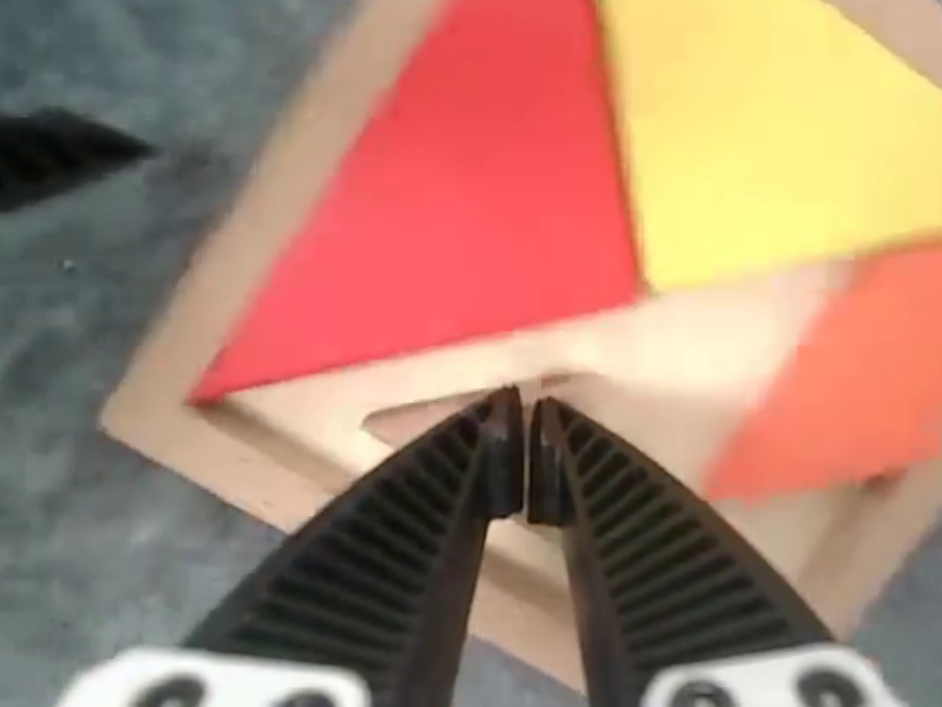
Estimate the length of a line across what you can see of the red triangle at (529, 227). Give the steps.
Actual size ≈ 4.6 cm
Endpoints: (369, 123), (633, 295)
Size in pixels = √((633 - 369)² + (295 - 123)²) = 315 px
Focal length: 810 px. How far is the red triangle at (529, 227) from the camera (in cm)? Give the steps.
Depth = focal length · actual size / size in pixels = 810 · 4.6 / 315 = 11.8 cm
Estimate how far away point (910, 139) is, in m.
0.121
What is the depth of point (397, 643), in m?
0.079
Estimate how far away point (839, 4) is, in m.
0.118
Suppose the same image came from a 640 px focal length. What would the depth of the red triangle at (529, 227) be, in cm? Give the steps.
Depth = focal length · actual size / size in pixels = 640 · 4.6 / 315 = 9.3 cm
